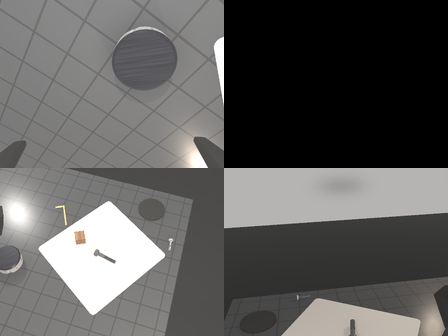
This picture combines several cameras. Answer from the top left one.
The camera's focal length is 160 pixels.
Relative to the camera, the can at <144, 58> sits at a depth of 200 mm.
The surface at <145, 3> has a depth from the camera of 203 mm.
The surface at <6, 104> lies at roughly 317 mm from the camera.
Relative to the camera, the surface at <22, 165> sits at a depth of 406 mm.
